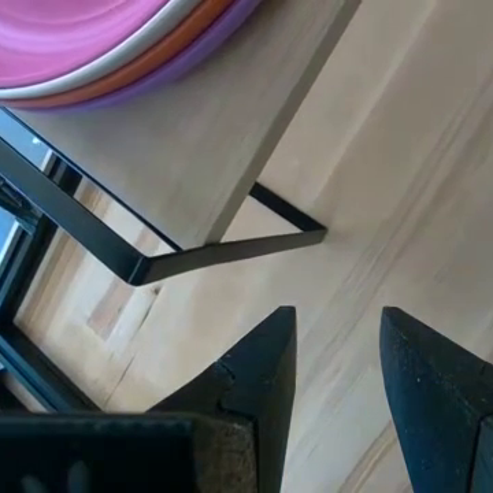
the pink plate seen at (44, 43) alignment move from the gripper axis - 9.1 cm to the left, 6.9 cm up
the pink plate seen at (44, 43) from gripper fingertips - 12.6 cm
